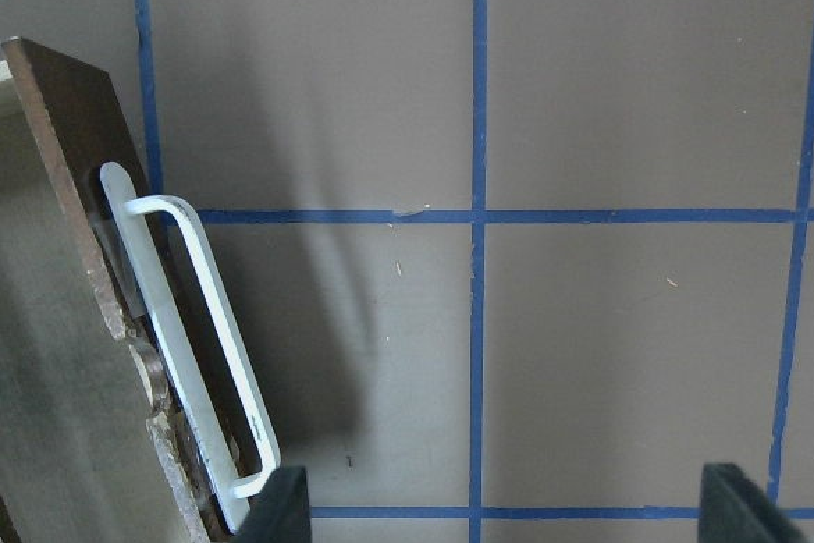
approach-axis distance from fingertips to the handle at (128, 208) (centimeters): 18
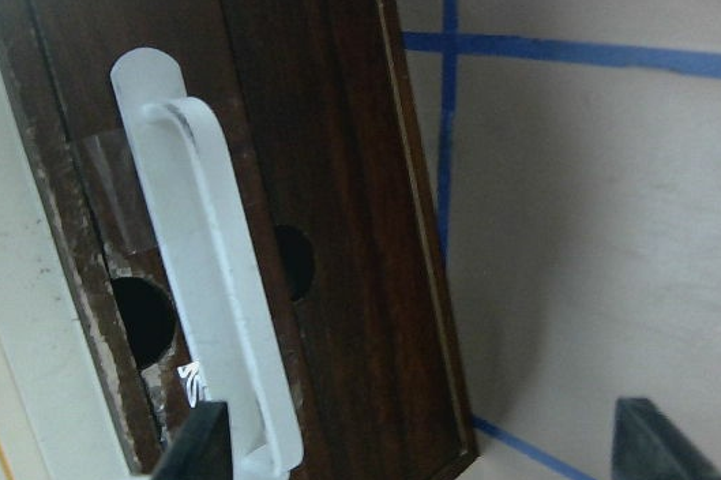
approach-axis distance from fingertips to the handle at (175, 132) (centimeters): 10
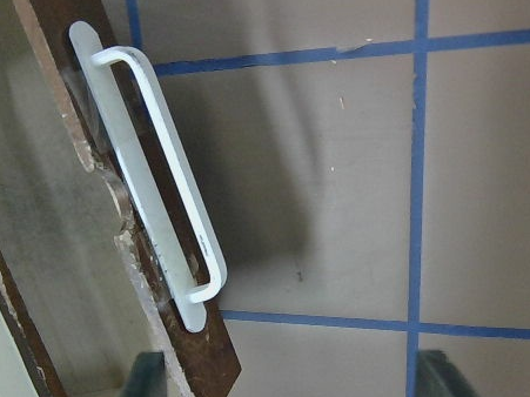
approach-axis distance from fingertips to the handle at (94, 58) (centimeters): 18
